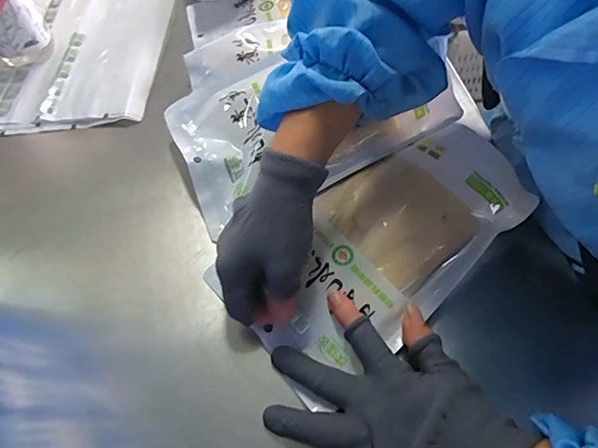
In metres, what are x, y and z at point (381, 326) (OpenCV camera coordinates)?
(0.063, 0.079, 0.356)

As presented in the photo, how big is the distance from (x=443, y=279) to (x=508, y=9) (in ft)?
0.660

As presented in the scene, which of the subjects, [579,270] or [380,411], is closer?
[380,411]

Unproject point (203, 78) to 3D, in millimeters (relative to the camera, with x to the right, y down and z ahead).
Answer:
(-104, -159, 510)

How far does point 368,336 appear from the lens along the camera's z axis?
33.3 cm

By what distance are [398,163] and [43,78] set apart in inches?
17.13

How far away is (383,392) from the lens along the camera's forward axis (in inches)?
12.19

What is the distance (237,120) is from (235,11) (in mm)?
196

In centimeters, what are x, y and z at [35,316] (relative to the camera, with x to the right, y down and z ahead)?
(-39.9, 14.1, 70.8)

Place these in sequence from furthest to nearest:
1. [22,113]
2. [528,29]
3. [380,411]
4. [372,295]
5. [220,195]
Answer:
[22,113], [220,195], [372,295], [380,411], [528,29]

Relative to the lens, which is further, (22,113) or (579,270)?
(22,113)

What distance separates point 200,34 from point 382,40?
328 millimetres

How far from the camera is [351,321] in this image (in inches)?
13.38

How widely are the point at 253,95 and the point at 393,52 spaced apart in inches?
6.76

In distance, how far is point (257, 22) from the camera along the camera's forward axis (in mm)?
539

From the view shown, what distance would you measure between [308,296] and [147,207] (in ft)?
0.631

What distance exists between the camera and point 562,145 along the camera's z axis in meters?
0.241

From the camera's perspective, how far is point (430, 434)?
28.1 cm

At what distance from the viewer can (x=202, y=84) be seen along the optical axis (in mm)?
508

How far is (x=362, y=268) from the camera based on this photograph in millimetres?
369

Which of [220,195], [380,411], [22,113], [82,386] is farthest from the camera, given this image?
[82,386]

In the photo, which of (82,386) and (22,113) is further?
(82,386)

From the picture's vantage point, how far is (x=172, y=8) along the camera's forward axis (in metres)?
0.607
